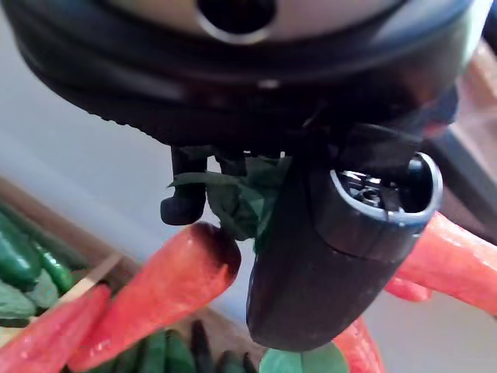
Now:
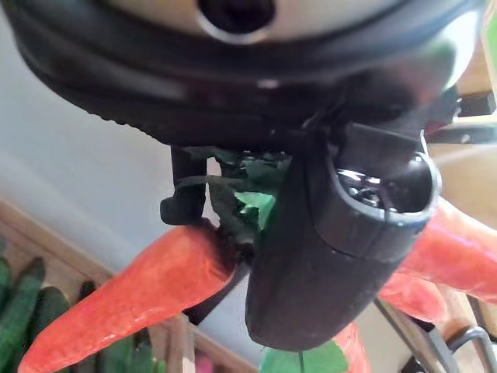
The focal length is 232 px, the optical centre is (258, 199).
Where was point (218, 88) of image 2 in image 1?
on the gripper
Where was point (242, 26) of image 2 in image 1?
on the gripper
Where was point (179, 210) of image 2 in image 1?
on the gripper
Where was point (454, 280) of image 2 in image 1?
moved
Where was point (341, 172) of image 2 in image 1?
moved
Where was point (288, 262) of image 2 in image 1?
on the gripper
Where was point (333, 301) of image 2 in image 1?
on the gripper
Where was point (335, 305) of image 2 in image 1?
on the gripper
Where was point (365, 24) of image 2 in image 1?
on the gripper
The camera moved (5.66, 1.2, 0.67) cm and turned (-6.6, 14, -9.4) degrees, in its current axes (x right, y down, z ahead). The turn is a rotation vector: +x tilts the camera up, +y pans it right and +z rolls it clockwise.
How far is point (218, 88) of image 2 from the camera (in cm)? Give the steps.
Match in image 1: it moves with the camera, so can't triangulate
Depth ≈ 4.6 cm
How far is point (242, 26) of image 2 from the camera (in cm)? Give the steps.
Match in image 1: it moves with the camera, so can't triangulate
Depth ≈ 3.8 cm
